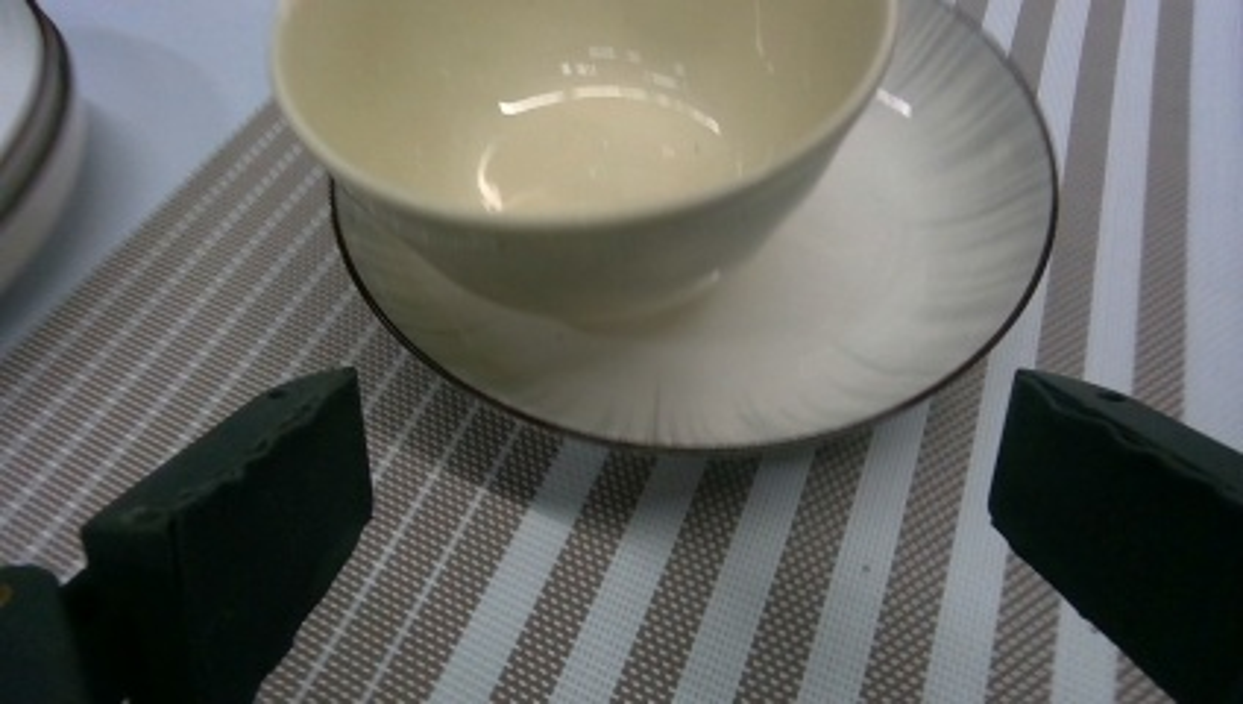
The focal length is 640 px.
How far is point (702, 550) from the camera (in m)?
0.142
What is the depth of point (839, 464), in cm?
15.0
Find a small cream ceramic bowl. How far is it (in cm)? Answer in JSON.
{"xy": [584, 142], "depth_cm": 18.7}
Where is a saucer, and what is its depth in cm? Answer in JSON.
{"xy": [883, 291], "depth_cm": 16.3}
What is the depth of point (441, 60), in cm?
16.6
